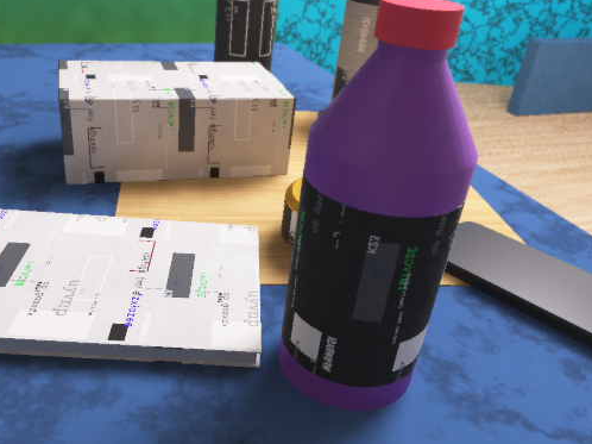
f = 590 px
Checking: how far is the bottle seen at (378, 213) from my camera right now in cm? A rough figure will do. 22
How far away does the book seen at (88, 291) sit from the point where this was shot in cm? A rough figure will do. 31
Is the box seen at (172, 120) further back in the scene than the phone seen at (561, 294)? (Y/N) Y.
